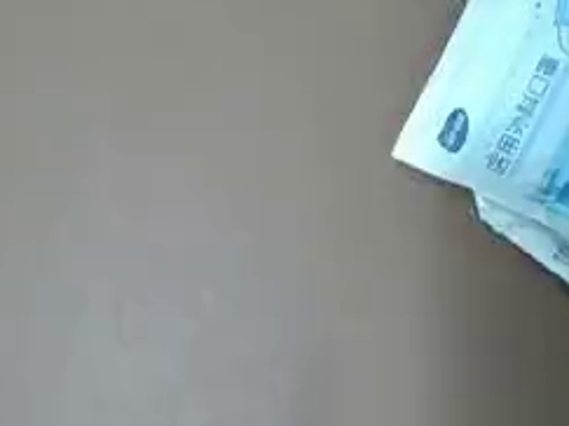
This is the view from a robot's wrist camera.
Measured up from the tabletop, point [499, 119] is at 0.7 in.
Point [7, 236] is 0.0 in above the tabletop.
